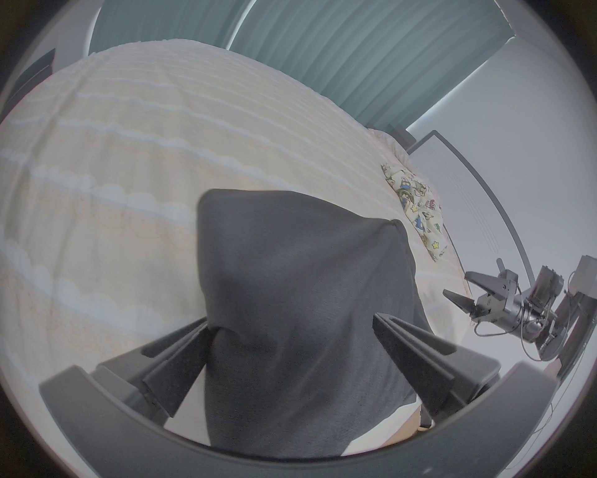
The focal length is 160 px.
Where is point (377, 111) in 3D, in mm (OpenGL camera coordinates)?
(775, 1257, -1231)

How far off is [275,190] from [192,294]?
121mm

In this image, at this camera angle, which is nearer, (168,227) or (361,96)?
(168,227)

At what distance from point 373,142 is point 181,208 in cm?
101.2

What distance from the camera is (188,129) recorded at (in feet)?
0.449

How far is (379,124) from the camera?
4.475 ft

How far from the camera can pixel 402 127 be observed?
1.317 metres

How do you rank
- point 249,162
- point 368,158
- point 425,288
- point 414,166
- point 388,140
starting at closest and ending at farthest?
point 249,162, point 425,288, point 368,158, point 414,166, point 388,140

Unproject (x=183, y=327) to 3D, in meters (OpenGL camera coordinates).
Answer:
(-0.059, -0.045, -0.065)

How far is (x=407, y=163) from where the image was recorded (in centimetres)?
85.3

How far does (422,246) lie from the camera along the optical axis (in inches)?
15.47

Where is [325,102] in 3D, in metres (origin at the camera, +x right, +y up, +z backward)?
(0.150, 0.767, -0.729)

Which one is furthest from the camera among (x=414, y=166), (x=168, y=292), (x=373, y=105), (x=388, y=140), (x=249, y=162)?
(x=373, y=105)

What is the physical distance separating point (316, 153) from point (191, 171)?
0.712ft

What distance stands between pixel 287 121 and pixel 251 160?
0.193 metres

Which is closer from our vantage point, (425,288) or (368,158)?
(425,288)

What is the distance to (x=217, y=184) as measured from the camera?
12.8 cm

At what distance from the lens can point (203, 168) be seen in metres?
0.126

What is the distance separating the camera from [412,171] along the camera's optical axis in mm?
825

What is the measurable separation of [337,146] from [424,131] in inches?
64.20

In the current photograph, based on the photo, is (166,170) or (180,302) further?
(166,170)

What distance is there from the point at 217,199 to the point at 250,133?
13.7 cm

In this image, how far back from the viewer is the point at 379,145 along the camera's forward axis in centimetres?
83.8
